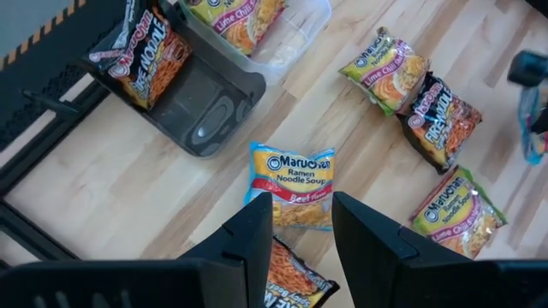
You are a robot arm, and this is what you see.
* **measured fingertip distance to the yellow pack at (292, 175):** 10.8 inches
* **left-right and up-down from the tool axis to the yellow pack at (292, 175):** right 0.4 inches, down 3.9 inches
